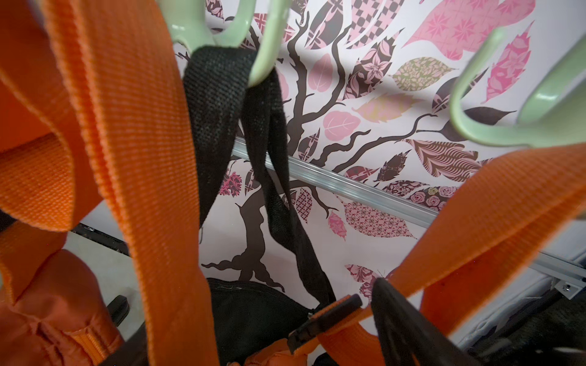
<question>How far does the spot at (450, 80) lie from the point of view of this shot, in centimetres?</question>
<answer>32.6</answer>
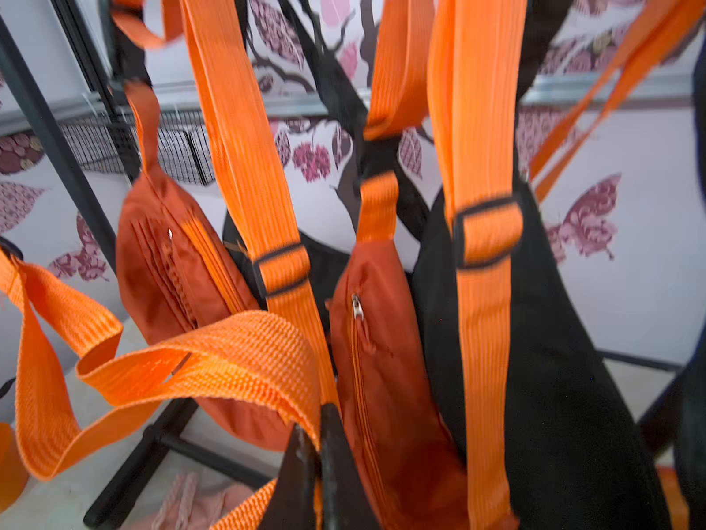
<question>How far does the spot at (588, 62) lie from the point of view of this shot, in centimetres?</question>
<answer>41.3</answer>
